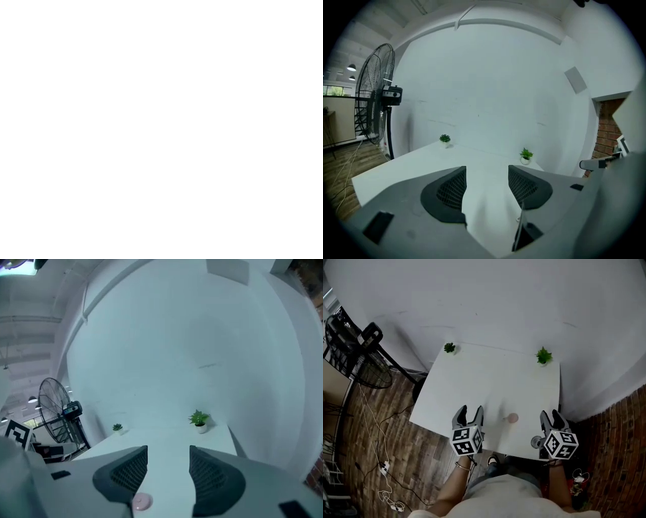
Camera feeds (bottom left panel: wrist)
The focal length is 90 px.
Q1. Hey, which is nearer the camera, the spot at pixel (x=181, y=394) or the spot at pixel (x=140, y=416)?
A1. The spot at pixel (x=181, y=394) is nearer the lens.

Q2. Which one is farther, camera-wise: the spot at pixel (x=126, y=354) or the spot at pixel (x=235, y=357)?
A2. I think the spot at pixel (x=126, y=354).

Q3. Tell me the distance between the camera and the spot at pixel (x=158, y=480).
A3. About 0.199 meters.

